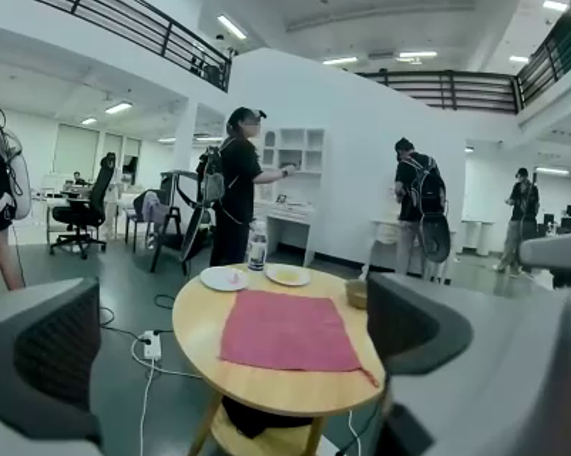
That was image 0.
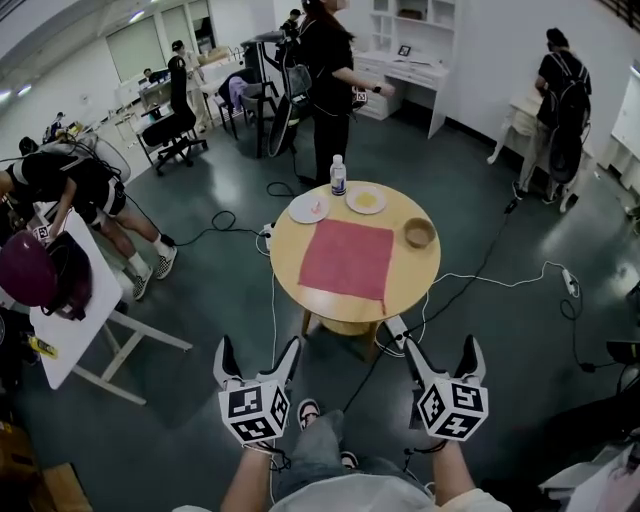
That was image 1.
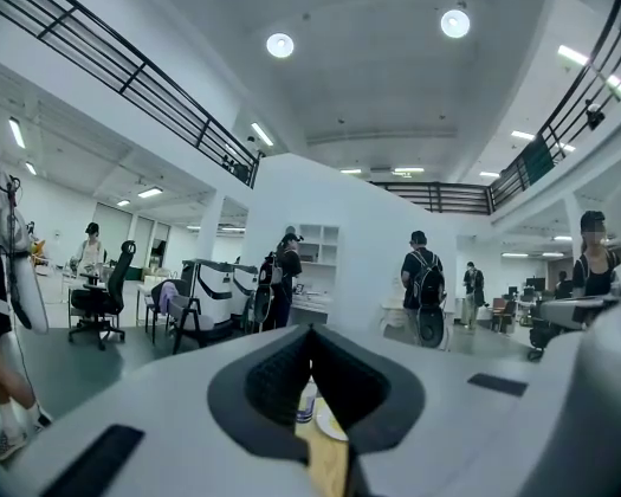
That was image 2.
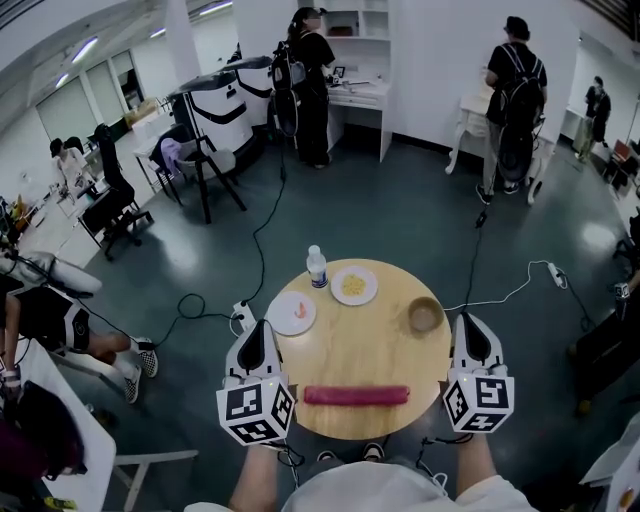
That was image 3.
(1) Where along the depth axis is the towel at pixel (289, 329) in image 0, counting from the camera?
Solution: 51 cm
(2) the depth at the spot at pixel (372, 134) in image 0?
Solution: 278 cm
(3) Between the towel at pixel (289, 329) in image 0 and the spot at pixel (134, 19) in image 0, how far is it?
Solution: 386 cm
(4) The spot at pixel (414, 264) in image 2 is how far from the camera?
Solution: 190 cm
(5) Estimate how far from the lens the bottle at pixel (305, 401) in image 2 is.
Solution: 35 cm
